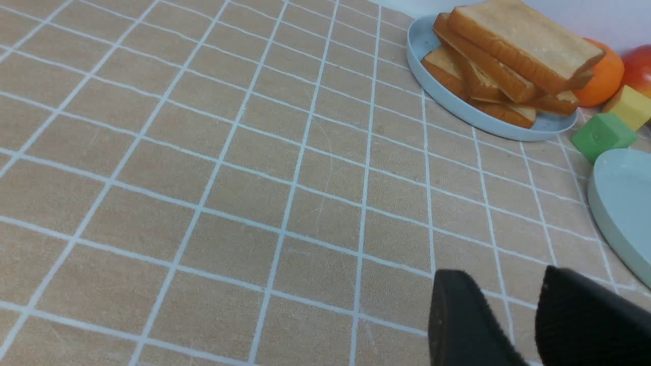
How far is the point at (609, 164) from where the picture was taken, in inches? Roughly 17.2 inches from the viewpoint.
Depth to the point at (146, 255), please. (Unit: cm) That's 23.3 centimeters.
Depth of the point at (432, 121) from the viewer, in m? Approximately 0.414 meters.
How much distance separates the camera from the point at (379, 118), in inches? Roughly 15.4 inches.
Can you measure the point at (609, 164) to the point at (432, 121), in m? Roughly 0.178 meters in a straight line.
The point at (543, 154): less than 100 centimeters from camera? Yes.
